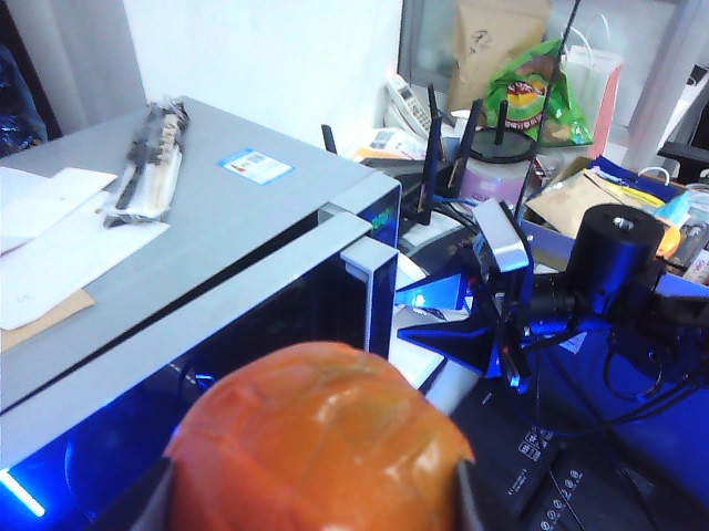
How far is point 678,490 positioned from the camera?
2.585 feet

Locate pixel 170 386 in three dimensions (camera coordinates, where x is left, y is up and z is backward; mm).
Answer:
(125, -77, -324)

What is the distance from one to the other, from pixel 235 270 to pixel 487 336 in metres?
0.22

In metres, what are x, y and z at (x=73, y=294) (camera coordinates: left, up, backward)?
(0.196, -0.019, -0.341)

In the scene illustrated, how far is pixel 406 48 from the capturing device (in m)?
1.21

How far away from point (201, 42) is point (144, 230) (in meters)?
0.41

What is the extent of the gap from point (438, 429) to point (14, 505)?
0.28m

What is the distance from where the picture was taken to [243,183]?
46.7 centimetres

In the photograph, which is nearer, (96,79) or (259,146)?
(259,146)

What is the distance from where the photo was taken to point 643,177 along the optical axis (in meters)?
0.89

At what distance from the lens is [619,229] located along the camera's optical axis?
401mm

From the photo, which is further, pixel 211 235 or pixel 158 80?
pixel 158 80

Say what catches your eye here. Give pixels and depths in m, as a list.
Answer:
- small glossy orange-red orange (317, 444): 0.093 m

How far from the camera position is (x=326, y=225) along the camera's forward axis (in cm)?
42.7

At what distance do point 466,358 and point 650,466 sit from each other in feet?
1.93

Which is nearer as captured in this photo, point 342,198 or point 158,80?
point 342,198

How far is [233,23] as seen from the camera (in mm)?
727

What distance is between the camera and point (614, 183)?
2.945 ft
